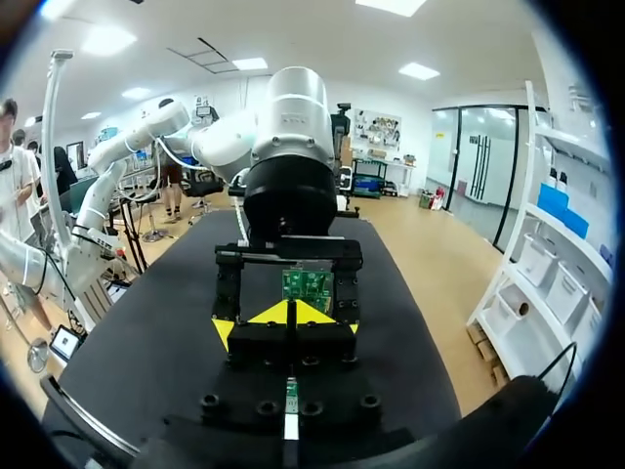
[request] The spot at pixel (251, 72) is how far from the camera? Round it. Don't use digits.
[reply] three hundred forty-two centimetres
[request] dist the spot at pixel (247, 103) to the spot at pixel (418, 80)? Round it. Don't use digits.
[reply] three hundred seventy-three centimetres
[request] Along the viewing direction, how far away is the spot at pixel (425, 202)? Round it. Don't use digits.
[reply] three hundred fifty centimetres
[request] How far would I have to move to get from the spot at pixel (425, 202) to the spot at pixel (251, 72) in a straight line? Round it. Don't use digits.
[reply] four hundred fifty-one centimetres
